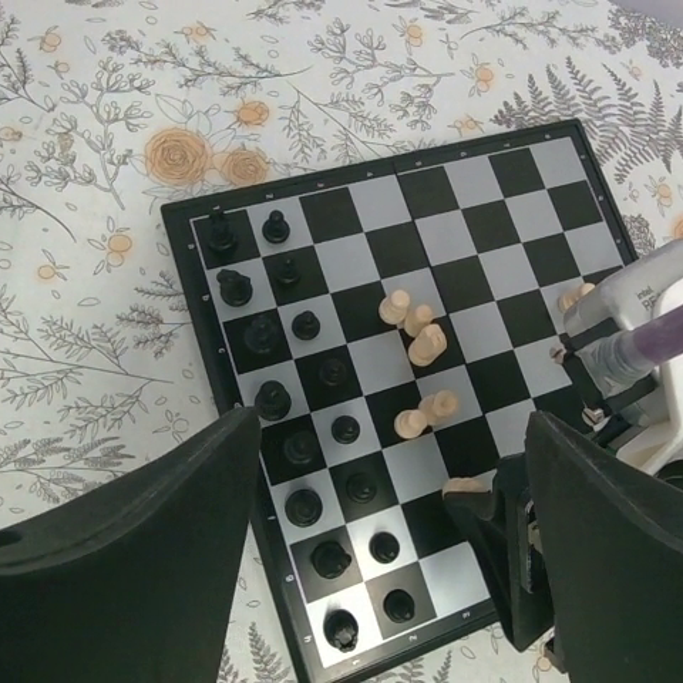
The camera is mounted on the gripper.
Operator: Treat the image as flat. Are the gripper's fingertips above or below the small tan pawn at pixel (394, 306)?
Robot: below
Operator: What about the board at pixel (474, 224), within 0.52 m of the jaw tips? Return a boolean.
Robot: true
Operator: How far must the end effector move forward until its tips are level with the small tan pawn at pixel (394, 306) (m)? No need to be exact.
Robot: 0.15 m
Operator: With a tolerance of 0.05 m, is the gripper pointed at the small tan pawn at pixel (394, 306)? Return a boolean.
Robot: false
